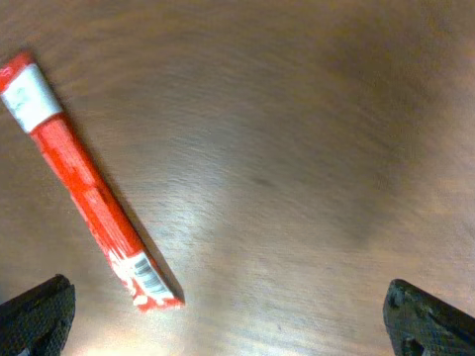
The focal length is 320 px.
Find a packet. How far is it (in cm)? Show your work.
Position in the image: (83, 193)
Edges: (7, 64), (165, 307)
Apparent size = sqrt((165 - 7)**2 + (307 - 64)**2) = 290 px
Physical size ~ 15.7 cm
Depth = focal length * physical size / apparent size = 320 * 15.7 / 290 = 17.3 cm
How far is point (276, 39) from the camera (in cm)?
9.7
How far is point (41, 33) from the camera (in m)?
0.14
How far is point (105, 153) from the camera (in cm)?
16.0
